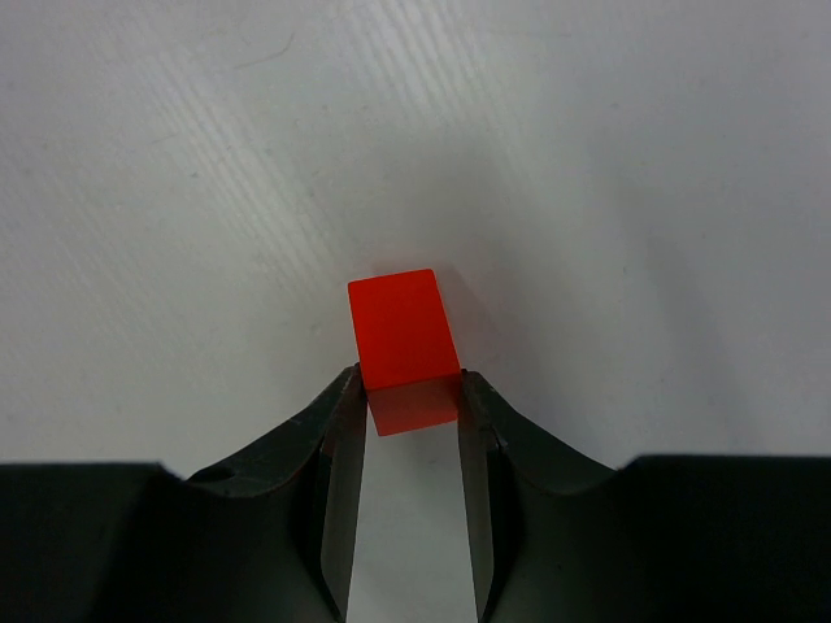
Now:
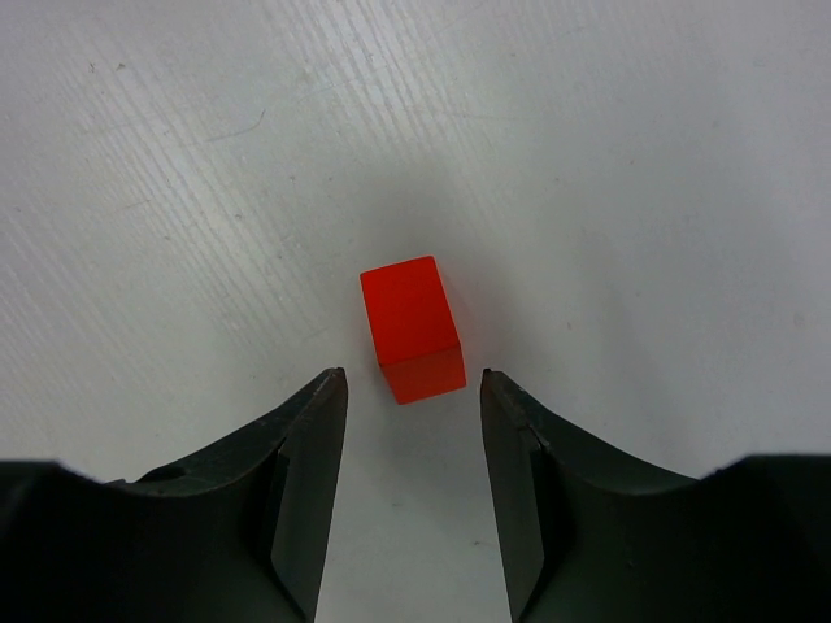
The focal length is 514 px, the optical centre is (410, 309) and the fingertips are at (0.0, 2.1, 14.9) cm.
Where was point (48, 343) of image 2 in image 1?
[80, 287]
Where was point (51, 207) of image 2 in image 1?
[77, 143]
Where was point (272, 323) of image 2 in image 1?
[303, 266]
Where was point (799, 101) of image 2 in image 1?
out of view
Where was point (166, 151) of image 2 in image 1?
[191, 79]
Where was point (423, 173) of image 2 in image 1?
[465, 102]
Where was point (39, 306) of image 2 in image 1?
[69, 249]
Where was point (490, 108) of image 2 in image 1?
[540, 21]
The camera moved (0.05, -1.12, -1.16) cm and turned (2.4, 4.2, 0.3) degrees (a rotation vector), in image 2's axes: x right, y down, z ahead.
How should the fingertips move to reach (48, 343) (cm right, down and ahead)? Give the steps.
In image 1: (80, 287)
Lens distortion: small
Corrected for the turn = (80, 287) rotated by (-2.4, -4.2, -0.3) degrees = (24, 310)
Disparity in y = 310 - 343 = -33 px
Pixels from centre = 310 - 309 = 1 px
Depth = (focal length · move down - pixels from centre · move ahead) / disparity = (514 · (-1.12) - 1 · (-1.16)) / (-33) = (-575.68 - (-1.16)) / (-33) = -574.52 / (-33) = 17.4 cm
Right of the camera ≈ -12.5 cm
Down from the camera ≈ 1.2 cm
Offset = (right, down, depth) - fingertips = (-12.5, 1.2, 17.4) - (0.0, 2.1, 14.9) = (-12.5, -0.9, 2.5) cm
Between the fingers? no
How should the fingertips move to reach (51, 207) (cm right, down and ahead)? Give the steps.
In image 1: (77, 143)
Lens distortion: small
Corrected for the turn = (77, 143) rotated by (-2.4, -4.2, -0.3) degrees = (25, 160)
Disparity in y = 160 - 207 = -47 px
Pixels from centre = 160 - 309 = -149 px
Depth = (focal length · move down - pixels from centre · move ahead) / disparity = (514 · (-1.12) - (-149) · (-1.16)) / (-47) = (-575.68 - 172.84) / (-47) = -748.52 / (-47) = 15.9 cm
Right of the camera ≈ -11.3 cm
Down from the camera ≈ -3.2 cm
Offset = (right, down, depth) - fingertips = (-11.3, -3.2, 15.9) - (0.0, 2.1, 14.9) = (-11.3, -5.3, 1.0) cm
Between the fingers? no
